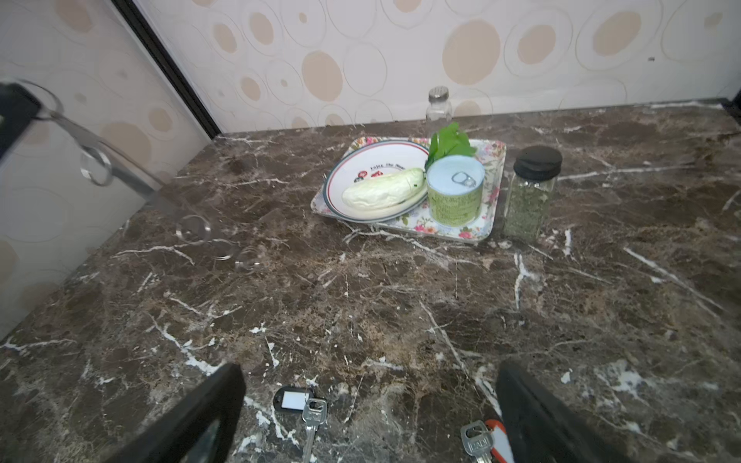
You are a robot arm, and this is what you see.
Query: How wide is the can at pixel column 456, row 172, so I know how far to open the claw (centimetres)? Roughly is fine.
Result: The can at pixel column 456, row 172 has a width of 7 cm.
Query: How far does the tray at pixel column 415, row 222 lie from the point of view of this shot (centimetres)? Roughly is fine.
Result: The camera's distance to the tray at pixel column 415, row 222 comes out to 39 cm.
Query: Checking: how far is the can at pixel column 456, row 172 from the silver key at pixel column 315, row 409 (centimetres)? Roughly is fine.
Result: From the can at pixel column 456, row 172 to the silver key at pixel column 315, row 409 it is 31 cm.
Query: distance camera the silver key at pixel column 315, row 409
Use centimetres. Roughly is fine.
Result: Measured from the camera, the silver key at pixel column 315, row 409 is 27 cm away.
